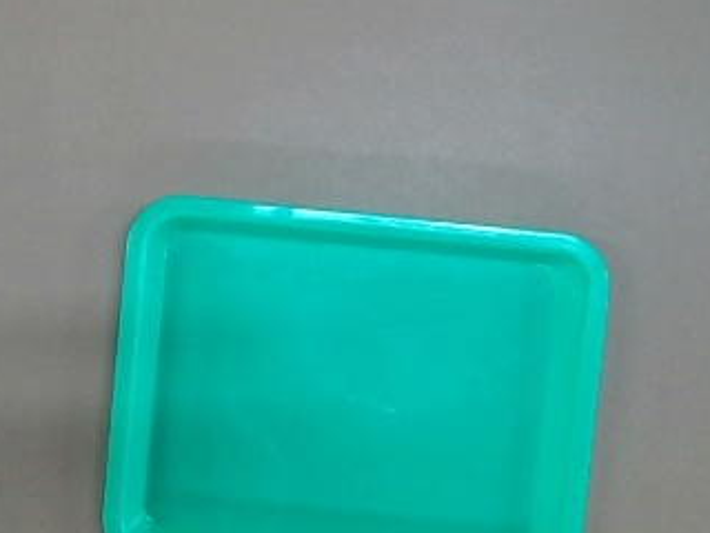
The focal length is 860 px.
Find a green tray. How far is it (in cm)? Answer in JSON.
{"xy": [356, 394], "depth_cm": 61.7}
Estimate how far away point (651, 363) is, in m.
0.61
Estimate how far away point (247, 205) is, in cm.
59.3
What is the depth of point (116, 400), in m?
0.60
